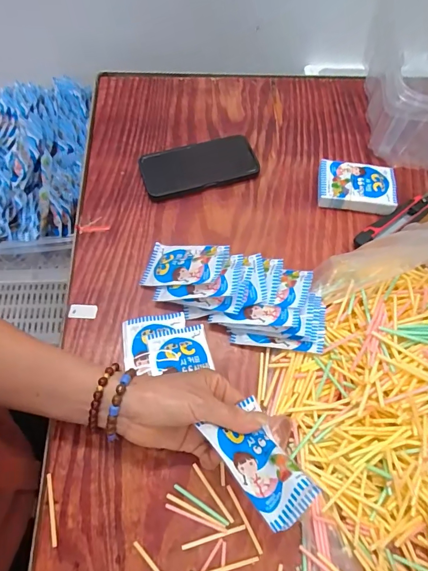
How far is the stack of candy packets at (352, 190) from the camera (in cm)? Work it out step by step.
Edge pixels: (317, 182), (396, 193)
Actual span parallel to the image plane ≈ 11.5 cm
Span in pixels = sqrt((396 - 317)^2 + (193 - 182)^2) = 80 px
Focal length ≈ 370 px
Depth = focal length * actual span / span in pixels = 370 * 11.5 / 80 = 53.2 cm
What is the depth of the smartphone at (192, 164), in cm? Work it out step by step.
Edge pixels: (142, 180), (254, 153)
Actual span parallel to the image plane ≈ 16.9 cm
Span in pixels = sqrt((254 - 142)^2 + (180 - 153)^2) = 115 px
Depth = focal length * actual span / span in pixels = 370 * 16.9 / 115 = 54.4 cm
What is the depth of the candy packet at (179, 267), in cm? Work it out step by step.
Edge pixels: (147, 264), (223, 268)
Actual span parallel to the image plane ≈ 9.4 cm
Span in pixels = sqrt((223 - 147)^2 + (268 - 264)^2) = 76 px
Depth = focal length * actual span / span in pixels = 370 * 9.4 / 76 = 45.8 cm
